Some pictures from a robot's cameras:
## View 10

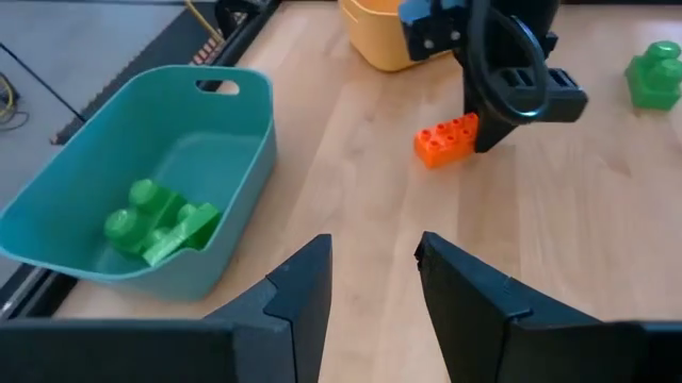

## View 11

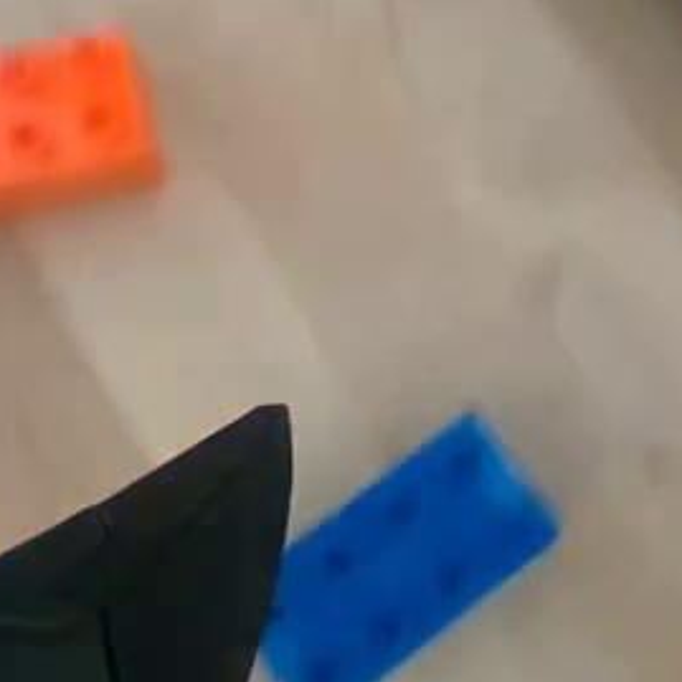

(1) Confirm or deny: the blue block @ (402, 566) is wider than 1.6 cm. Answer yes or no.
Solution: yes
